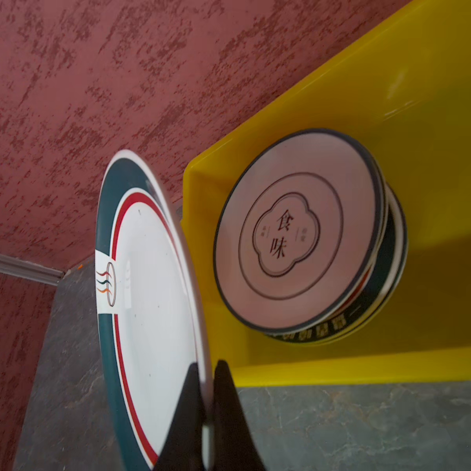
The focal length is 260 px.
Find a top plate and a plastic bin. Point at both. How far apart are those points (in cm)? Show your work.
Top plate: pixel (302, 218), depth ≈ 23.7 cm
Plastic bin: pixel (457, 89), depth ≈ 24.4 cm
Difference in the image plane ≈ 18.5 cm
Depth difference = 24.4 − 23.7 = 0.7 cm
Straight-line distance = √(difference in the image plane² + depth difference²) = √(18.5² + 0.7²) = 18.5 cm
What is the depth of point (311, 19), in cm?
28.5
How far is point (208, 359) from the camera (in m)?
0.08
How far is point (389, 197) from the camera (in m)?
0.21
